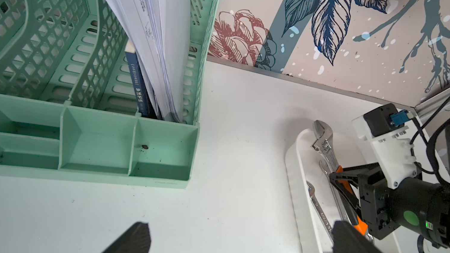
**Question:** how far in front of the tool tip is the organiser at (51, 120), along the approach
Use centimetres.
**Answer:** Something like 17.7 cm.

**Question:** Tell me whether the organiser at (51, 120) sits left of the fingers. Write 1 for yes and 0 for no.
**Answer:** 1

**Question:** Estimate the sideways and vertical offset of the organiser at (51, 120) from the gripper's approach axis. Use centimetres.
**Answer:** It's 25.8 cm to the left and 4.2 cm down in the gripper's frame.

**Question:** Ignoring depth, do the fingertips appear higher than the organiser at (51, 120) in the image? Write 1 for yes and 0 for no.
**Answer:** 0.

